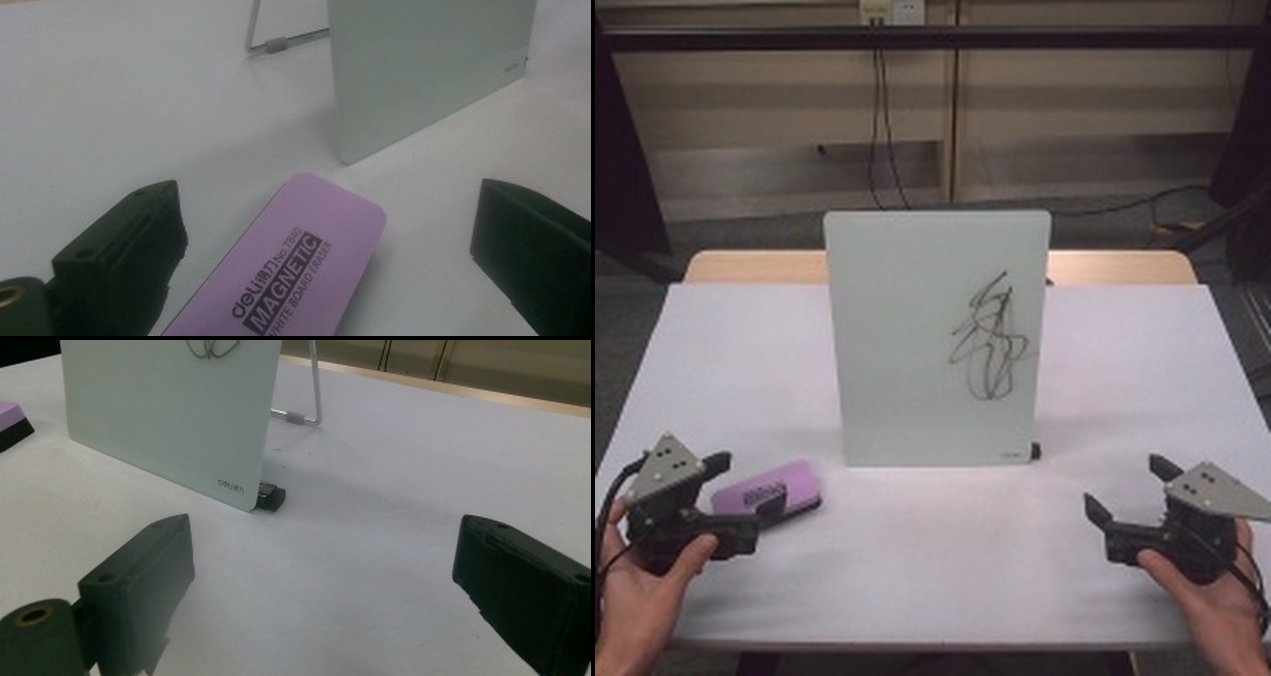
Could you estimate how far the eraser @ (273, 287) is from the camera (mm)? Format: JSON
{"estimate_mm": 131}
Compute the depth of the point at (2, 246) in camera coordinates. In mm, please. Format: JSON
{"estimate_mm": 159}
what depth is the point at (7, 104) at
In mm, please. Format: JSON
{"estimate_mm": 228}
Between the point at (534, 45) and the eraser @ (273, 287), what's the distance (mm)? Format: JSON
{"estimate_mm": 385}
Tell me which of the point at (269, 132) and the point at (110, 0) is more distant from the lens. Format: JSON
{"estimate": "point at (110, 0)"}
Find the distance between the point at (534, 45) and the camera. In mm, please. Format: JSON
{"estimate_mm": 365}
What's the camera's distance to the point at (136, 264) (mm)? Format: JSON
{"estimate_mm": 71}
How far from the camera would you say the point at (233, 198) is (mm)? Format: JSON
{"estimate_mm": 192}
